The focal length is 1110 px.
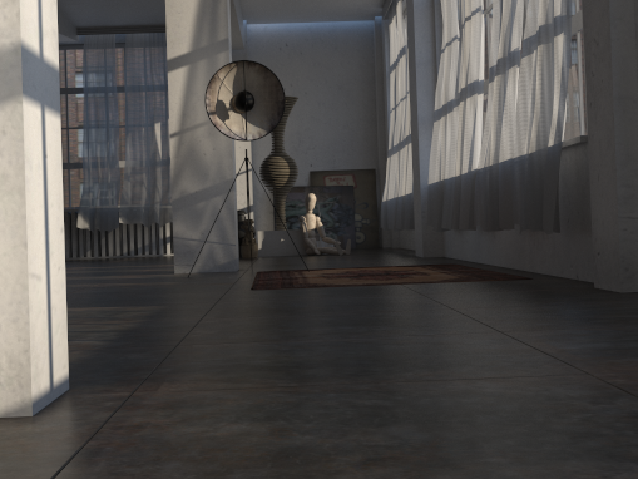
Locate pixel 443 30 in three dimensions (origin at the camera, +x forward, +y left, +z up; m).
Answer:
(11.99, -1.35, 2.27)

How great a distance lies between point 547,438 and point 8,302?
1169 mm

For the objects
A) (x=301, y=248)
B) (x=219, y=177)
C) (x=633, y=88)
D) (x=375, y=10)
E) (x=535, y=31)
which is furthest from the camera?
(x=375, y=10)

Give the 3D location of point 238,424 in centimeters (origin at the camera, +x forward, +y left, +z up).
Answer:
(218, 16, -36)

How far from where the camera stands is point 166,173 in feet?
61.9

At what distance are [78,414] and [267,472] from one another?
0.77 m

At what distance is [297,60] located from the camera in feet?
63.6

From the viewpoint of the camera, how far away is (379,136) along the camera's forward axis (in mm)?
19077

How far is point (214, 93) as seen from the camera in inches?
392

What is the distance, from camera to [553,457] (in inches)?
69.9

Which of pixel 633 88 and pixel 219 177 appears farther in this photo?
pixel 219 177

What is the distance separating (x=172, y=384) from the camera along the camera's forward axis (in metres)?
2.80

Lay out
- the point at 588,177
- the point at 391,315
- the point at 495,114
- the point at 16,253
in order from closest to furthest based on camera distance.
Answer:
1. the point at 16,253
2. the point at 391,315
3. the point at 588,177
4. the point at 495,114

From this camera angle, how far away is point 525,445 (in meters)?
1.87

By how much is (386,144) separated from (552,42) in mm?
12000

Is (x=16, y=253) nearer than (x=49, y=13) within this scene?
Yes

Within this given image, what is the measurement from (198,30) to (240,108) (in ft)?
3.45

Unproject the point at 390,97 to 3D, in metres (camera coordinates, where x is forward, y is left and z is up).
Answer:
(17.74, -1.15, 2.28)

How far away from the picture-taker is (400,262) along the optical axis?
36.7ft

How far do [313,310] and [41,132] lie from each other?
271cm

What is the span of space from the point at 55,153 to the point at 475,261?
809 cm

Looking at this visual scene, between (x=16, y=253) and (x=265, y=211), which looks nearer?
(x=16, y=253)

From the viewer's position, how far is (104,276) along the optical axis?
10444mm
